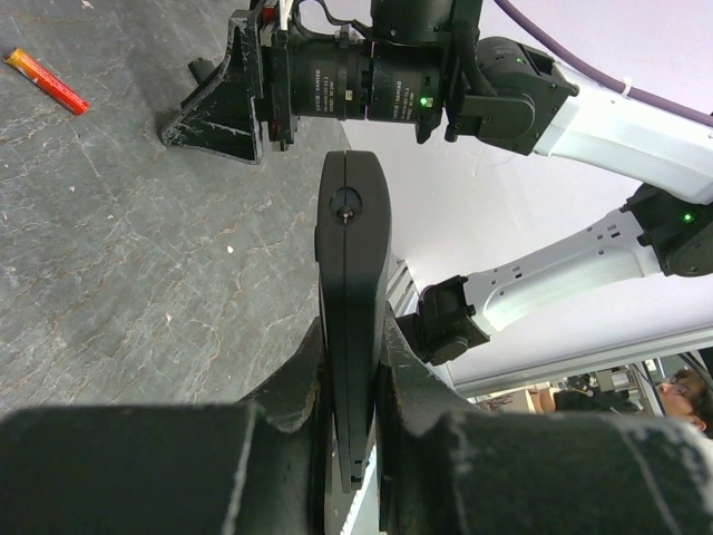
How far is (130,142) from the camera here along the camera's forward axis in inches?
12.19

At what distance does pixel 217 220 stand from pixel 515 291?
322mm

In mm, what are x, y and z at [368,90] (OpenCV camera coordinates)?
(3, -126, 310)

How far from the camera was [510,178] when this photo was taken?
2.554ft

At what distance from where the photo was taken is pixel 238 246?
0.389 metres

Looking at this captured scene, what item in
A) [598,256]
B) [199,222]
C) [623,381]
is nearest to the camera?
[199,222]

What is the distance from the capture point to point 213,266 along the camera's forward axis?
34.9 centimetres

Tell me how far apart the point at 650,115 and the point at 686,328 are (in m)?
0.605

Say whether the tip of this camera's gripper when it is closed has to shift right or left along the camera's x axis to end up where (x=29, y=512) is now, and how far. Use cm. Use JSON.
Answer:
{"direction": "left", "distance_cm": 2.0}

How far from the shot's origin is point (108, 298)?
25.6 centimetres

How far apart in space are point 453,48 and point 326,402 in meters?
0.272

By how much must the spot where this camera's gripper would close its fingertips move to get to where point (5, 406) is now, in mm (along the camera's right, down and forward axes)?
(-157, 42, 43)

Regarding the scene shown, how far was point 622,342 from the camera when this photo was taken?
2.639 feet

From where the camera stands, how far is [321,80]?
0.304m

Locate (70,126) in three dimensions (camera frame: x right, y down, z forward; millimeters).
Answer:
(-181, -88, 268)

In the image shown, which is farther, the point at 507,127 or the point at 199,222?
the point at 199,222

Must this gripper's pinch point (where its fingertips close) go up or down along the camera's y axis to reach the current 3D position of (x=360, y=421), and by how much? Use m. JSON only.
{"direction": "down", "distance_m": 0.019}

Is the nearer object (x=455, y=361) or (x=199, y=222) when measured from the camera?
(x=199, y=222)

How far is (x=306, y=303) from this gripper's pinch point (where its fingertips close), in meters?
0.326

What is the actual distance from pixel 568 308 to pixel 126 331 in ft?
2.489

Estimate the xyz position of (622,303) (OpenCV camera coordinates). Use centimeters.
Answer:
(46.7, 6.4, 78.2)

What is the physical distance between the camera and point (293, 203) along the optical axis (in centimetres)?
51.2

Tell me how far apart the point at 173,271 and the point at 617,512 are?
31.8 centimetres

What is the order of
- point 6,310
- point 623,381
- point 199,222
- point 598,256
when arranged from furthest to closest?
point 623,381 → point 598,256 → point 199,222 → point 6,310

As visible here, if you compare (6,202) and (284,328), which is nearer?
(6,202)

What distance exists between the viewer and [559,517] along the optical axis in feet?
0.097

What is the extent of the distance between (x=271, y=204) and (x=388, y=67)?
0.213m
